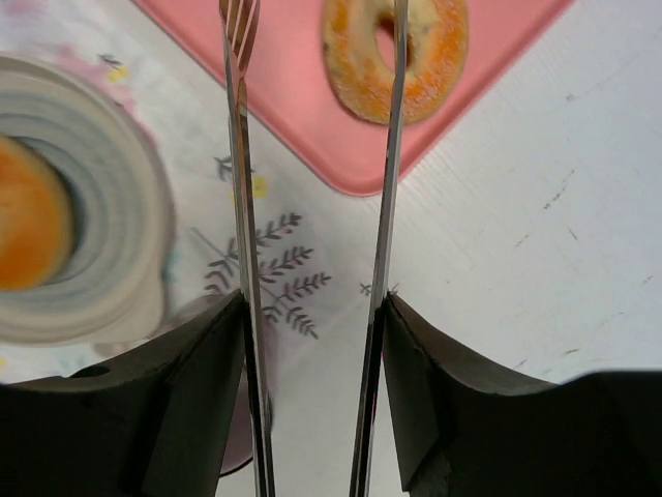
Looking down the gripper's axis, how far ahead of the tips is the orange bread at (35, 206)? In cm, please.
8.6 centimeters.
